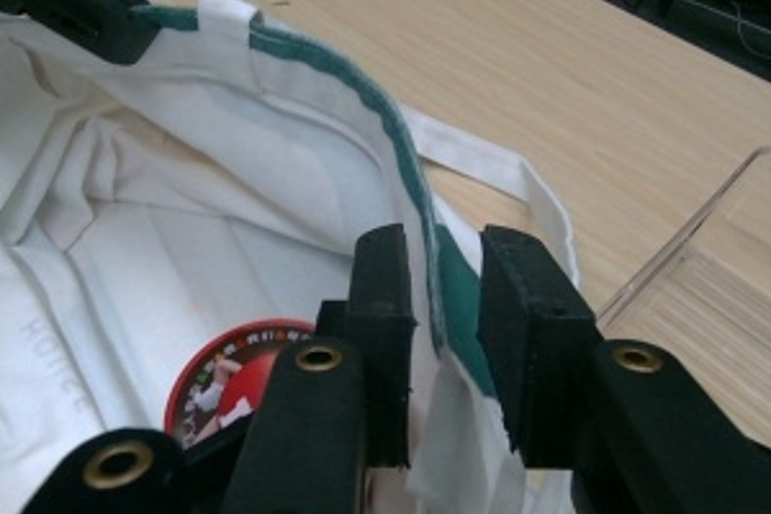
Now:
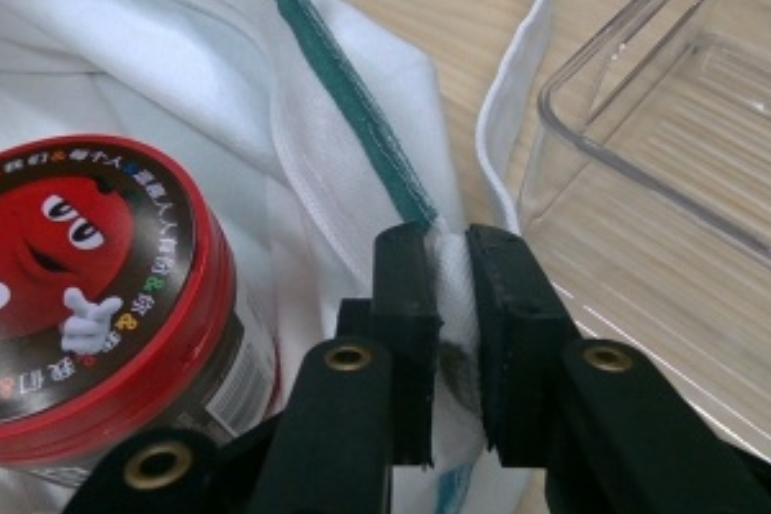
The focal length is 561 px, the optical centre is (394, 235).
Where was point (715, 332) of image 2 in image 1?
hidden
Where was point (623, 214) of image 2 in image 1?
hidden
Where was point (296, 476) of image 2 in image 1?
on the gripper
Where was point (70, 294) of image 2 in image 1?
hidden
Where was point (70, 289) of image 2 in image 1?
hidden
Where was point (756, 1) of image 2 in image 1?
[727, 224]
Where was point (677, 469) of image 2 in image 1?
on the gripper
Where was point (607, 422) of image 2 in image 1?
on the gripper
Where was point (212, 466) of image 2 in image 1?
on the gripper
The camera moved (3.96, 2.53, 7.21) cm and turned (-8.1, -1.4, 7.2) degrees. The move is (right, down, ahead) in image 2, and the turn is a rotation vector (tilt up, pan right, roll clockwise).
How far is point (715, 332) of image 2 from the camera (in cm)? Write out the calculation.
Same point in image 1: hidden, so can't triangulate
Depth by eye ≈ 16.9 cm
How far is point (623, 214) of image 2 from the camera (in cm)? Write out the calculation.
Same point in image 1: hidden, so can't triangulate
Depth by eye ≈ 19.0 cm
